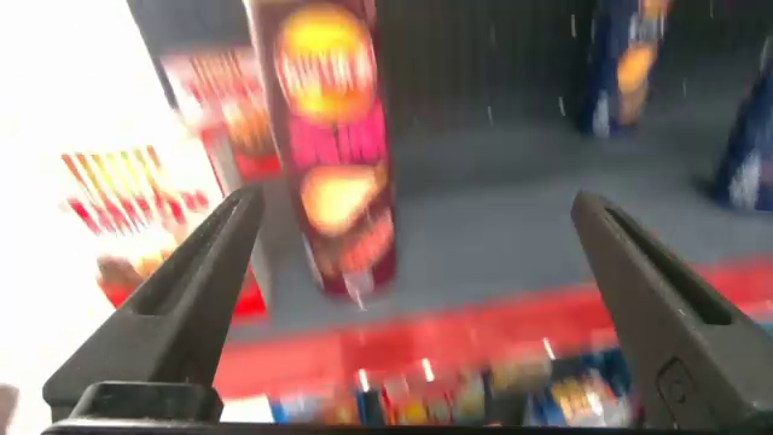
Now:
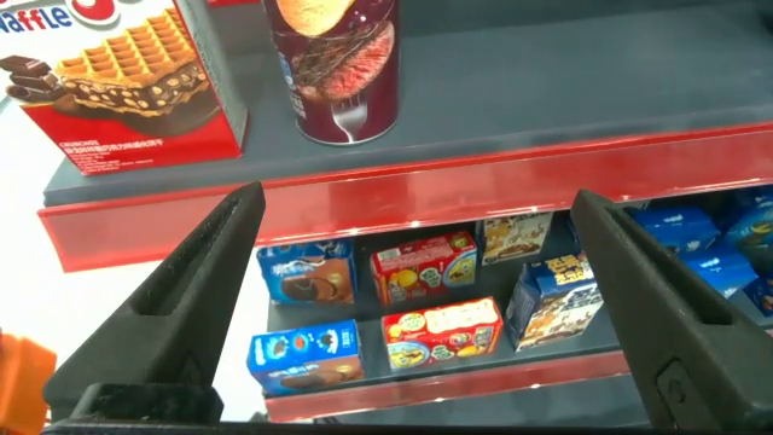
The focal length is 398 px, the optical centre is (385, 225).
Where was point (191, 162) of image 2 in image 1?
hidden
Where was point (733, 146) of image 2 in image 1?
hidden
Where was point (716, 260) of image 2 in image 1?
hidden
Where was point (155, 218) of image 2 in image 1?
hidden
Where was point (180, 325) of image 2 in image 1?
on the gripper
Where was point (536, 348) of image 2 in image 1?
out of view
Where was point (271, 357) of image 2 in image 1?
out of view
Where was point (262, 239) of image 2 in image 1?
[281, 390]
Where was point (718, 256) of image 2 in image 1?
hidden
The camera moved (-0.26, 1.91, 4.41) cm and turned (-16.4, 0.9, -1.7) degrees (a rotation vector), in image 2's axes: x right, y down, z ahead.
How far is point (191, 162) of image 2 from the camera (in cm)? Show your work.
In image 1: hidden, so can't triangulate
Depth by eye ≈ 20.7 cm
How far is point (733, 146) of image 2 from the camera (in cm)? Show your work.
In image 1: hidden, so can't triangulate
Depth by eye ≈ 21.6 cm
